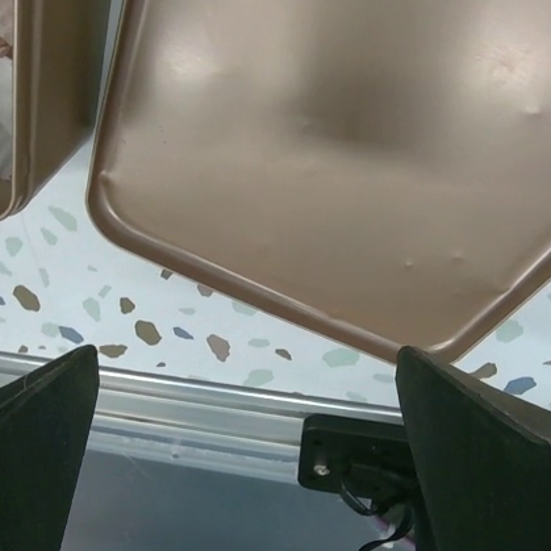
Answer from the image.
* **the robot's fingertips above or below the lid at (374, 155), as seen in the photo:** Below.
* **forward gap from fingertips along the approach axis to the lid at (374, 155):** 0.086 m.
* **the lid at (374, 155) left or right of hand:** Right.
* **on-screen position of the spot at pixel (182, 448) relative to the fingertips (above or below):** Below.
